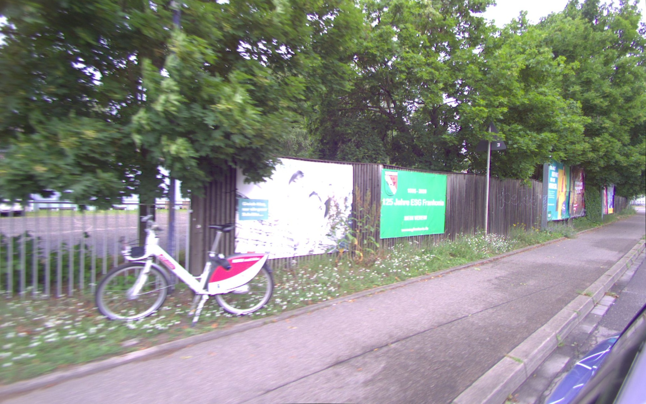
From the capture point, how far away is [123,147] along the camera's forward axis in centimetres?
399

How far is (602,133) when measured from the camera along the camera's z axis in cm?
1368

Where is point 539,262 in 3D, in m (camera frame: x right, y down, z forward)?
(4.73, 1.33, 7.15)

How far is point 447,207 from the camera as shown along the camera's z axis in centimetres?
884

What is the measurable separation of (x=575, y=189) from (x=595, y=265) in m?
11.3

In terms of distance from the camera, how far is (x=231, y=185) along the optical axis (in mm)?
5269

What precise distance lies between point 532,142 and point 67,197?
954cm

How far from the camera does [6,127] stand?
4083 mm

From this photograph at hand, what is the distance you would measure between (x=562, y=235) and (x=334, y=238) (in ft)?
32.1

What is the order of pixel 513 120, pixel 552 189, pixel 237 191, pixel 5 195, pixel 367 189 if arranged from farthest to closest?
pixel 552 189
pixel 513 120
pixel 367 189
pixel 237 191
pixel 5 195

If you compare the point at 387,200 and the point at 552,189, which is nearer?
the point at 387,200

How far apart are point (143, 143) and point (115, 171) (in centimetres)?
156

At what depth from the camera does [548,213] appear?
12930 mm

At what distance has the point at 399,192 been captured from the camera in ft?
25.1

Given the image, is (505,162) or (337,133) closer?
(505,162)

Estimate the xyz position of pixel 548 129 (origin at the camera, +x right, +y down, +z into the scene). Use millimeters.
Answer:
(6136, -1764, 8897)

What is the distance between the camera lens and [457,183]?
9.14 metres

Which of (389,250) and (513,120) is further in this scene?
(513,120)

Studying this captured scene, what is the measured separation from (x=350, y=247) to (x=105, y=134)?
4.58m

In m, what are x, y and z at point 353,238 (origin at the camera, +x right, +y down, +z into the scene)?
(0.65, 0.74, 6.38)

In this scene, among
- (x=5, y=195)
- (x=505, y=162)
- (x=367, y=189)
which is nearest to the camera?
(x=5, y=195)

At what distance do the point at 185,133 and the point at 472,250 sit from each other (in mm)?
6419

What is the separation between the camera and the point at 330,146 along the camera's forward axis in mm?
11620
